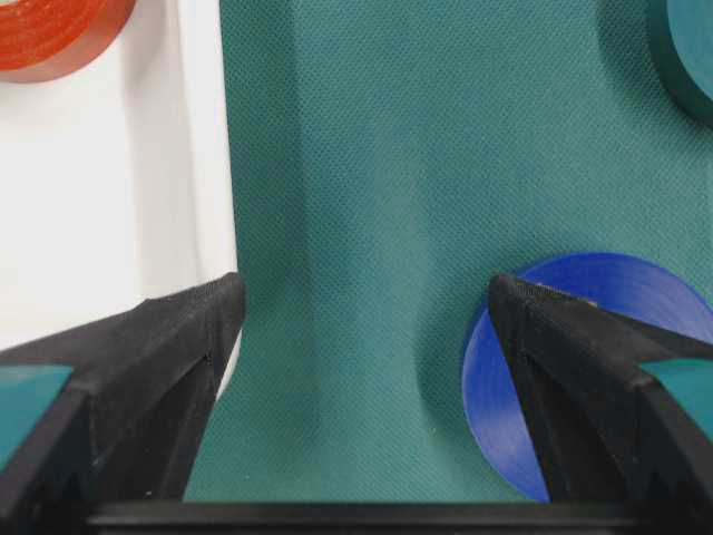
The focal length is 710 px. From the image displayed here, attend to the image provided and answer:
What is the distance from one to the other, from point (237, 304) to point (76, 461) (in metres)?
0.07

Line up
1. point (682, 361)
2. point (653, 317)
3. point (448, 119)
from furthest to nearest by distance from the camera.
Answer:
point (448, 119)
point (653, 317)
point (682, 361)

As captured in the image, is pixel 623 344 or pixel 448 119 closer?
pixel 623 344

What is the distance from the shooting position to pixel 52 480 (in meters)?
0.09

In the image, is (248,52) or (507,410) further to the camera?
(248,52)

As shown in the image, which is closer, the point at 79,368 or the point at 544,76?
the point at 79,368

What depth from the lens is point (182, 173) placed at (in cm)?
22.1

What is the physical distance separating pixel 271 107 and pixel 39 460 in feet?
0.51

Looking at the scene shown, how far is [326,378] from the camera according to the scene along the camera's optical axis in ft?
0.72

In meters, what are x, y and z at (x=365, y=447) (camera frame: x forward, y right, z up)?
(0.220, 0.007, -0.057)

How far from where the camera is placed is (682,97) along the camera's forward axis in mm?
202

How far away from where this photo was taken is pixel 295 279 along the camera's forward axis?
0.22 meters

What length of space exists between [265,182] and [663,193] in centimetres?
12.0

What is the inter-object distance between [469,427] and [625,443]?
0.10 m

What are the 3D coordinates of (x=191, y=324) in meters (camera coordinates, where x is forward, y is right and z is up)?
(0.130, -0.028, -0.011)

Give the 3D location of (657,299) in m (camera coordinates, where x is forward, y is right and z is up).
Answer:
(0.193, 0.085, -0.010)

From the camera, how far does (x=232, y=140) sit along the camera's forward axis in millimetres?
220

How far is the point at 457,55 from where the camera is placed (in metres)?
0.21

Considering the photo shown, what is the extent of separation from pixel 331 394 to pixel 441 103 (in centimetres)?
9.5

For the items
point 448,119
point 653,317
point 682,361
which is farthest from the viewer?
point 448,119

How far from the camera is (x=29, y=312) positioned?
22.7cm

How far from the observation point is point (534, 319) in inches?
5.23

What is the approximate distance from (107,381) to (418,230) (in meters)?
0.13
